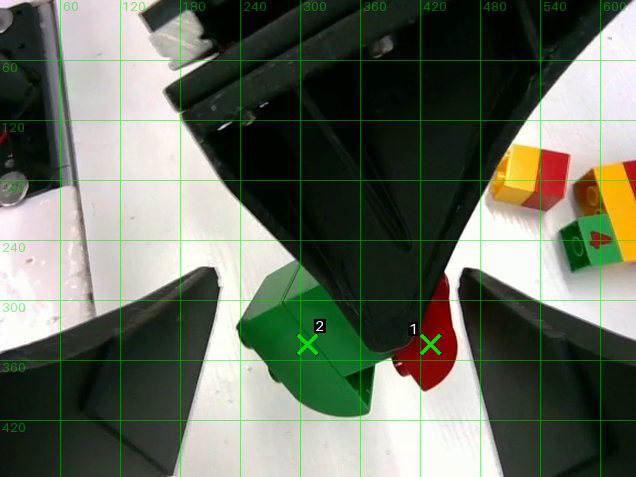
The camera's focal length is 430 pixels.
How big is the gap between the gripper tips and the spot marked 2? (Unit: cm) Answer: 2.7 centimetres
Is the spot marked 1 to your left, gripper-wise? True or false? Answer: False
